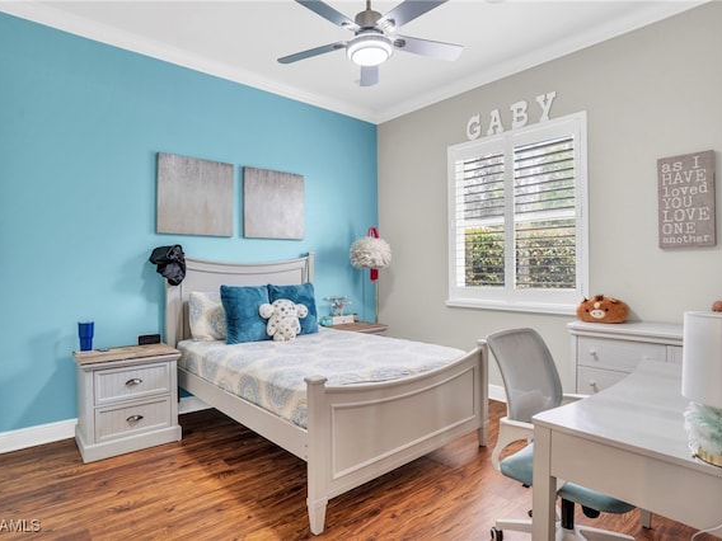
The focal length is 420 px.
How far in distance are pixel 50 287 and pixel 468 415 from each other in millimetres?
2957

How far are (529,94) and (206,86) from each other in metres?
2.75

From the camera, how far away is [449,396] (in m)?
2.55

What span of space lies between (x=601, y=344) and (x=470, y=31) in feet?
7.95

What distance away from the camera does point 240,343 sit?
3.14m

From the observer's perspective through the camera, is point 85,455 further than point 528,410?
Yes

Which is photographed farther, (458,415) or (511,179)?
(511,179)

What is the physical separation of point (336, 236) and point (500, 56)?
2291 mm

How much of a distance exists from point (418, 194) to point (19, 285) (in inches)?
137

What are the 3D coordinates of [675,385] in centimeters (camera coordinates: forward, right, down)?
(162, 120, 44)

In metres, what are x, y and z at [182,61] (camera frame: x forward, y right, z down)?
(3.48, -1.47, -1.72)

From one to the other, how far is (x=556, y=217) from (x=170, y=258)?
307cm

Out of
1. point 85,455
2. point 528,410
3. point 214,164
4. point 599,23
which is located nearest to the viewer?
point 528,410

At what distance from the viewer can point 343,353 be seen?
2834 millimetres

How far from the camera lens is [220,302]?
343 cm

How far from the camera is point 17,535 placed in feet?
6.22

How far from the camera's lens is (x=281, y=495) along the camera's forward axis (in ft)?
7.30

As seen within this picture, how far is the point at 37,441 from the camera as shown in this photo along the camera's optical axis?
9.35 feet

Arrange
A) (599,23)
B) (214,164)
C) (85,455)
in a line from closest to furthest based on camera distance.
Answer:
(85,455), (599,23), (214,164)

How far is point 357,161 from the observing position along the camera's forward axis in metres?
4.82

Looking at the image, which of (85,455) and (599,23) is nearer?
(85,455)

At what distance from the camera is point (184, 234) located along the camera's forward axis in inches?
138

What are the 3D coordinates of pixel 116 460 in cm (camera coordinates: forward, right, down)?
(266, -154, 119)
